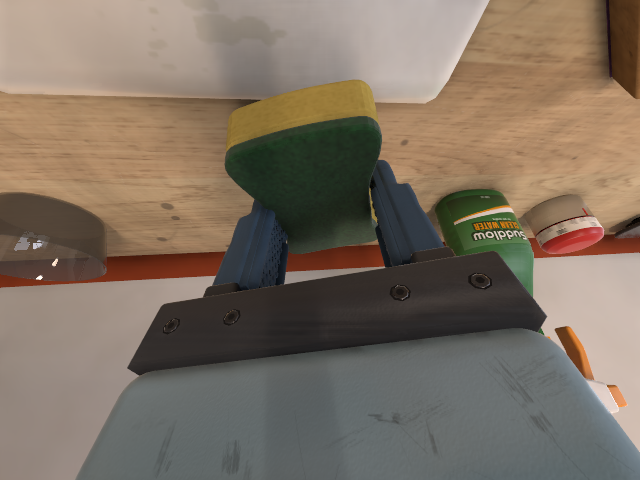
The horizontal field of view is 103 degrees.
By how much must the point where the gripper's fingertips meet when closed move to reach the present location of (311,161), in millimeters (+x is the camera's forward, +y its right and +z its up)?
(-47, -7, 5)

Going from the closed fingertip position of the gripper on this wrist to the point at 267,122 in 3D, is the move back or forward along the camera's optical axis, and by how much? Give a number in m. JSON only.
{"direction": "back", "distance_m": 0.049}

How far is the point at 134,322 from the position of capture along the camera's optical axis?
0.331 m

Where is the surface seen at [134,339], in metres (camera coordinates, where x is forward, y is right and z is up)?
(0.322, -0.233, -0.125)

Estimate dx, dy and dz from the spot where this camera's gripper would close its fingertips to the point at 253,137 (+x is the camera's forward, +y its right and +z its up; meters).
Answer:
(-0.050, -0.029, 0.014)

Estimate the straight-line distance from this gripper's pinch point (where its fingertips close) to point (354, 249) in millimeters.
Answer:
267

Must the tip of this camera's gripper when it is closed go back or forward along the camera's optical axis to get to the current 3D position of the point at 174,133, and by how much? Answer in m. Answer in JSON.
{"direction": "forward", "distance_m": 0.047}

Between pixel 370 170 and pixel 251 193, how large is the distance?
54 mm

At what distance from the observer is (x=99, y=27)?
0.386 feet

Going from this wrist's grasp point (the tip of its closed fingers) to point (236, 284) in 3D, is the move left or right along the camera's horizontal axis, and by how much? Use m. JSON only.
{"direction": "left", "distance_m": 0.032}

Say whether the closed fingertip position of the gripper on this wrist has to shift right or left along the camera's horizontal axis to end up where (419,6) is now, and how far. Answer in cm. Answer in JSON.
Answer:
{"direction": "right", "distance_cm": 4.4}

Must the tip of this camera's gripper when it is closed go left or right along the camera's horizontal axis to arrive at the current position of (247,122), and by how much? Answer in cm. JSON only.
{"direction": "left", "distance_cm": 3.3}

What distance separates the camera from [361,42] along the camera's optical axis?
13.3 centimetres

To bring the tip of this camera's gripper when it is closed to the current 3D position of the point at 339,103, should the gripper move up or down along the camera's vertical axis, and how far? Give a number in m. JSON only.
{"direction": "up", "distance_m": 0.026}

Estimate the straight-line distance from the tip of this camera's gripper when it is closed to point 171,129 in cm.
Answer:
13.7

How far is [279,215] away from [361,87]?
0.068 m

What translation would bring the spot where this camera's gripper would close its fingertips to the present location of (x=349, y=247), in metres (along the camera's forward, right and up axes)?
(0.259, 0.044, -0.039)

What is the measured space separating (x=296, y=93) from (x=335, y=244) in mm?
95

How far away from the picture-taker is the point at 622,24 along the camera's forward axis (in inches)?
5.73

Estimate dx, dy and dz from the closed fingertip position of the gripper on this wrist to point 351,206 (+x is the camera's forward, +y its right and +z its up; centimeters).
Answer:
(-1.9, 1.3, -1.0)
